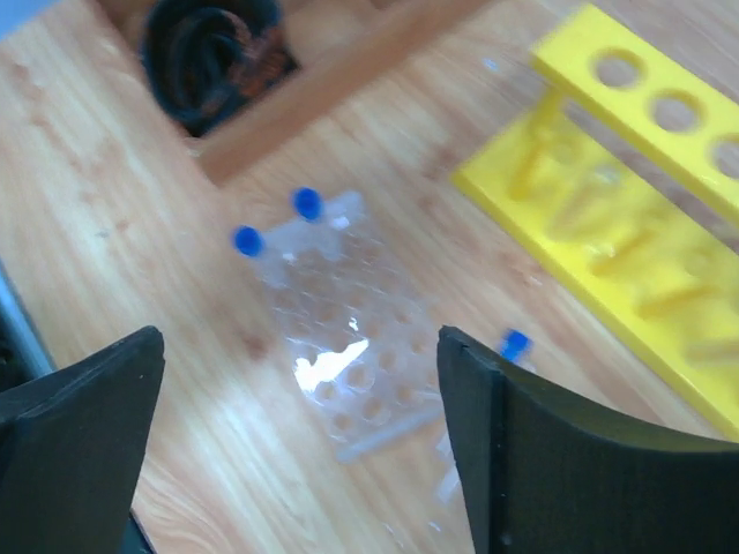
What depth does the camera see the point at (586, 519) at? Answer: 7.0 cm
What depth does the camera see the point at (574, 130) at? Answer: 31.4 cm
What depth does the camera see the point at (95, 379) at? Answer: 9.8 cm
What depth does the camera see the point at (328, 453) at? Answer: 28.6 cm
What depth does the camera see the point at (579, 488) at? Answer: 7.2 cm
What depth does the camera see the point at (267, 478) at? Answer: 28.4 cm
